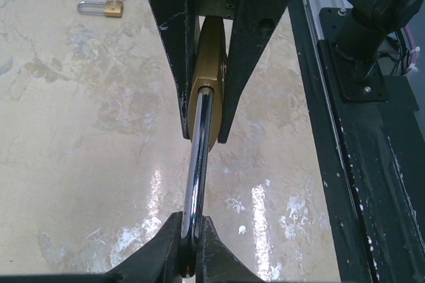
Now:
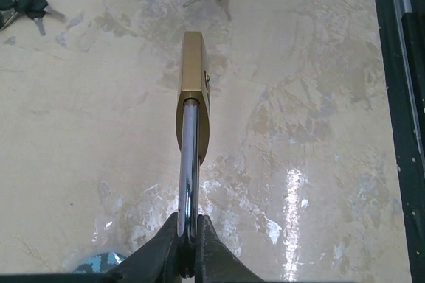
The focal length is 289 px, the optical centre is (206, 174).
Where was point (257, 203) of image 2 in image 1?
hidden
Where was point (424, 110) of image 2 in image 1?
[341, 128]
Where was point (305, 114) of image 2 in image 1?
[237, 143]
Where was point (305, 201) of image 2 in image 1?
[243, 227]
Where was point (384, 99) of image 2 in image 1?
[307, 121]
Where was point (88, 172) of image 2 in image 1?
[27, 224]
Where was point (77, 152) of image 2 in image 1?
[14, 206]
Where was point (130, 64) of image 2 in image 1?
[64, 109]
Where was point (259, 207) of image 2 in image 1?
hidden
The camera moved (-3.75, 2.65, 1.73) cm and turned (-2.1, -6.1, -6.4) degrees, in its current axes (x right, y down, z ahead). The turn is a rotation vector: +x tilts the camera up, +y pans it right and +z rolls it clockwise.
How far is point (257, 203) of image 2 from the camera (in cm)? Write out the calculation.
Same point in image 1: hidden, so can't triangulate
Depth: about 31.3 cm
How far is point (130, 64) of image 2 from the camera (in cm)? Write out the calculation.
Same point in image 1: (64, 109)
Lens distortion: small
Corrected for the turn = (64, 109) rotated by (2.1, 6.1, 6.4) degrees = (107, 88)
Shift in y = 88 - 64 = 24 px
Pixels from centre = 88 - 174 = -86 px
Depth = (focal length * move down - pixels from centre * move ahead) / shift = (289 * 2.65 - (-86) * 1.73) / 24 = (765.85 - (-148.78)) / 24 = 914.63 / 24 = 38.1 cm
